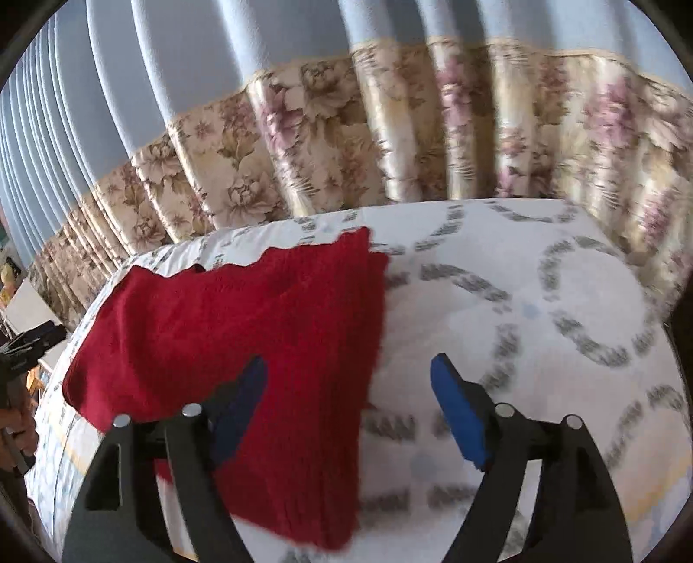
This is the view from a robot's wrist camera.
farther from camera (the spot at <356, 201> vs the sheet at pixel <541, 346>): the spot at <356, 201>
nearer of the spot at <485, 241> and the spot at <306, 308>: the spot at <306, 308>
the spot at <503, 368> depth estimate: 16.9 centimetres
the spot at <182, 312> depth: 25.2 centimetres
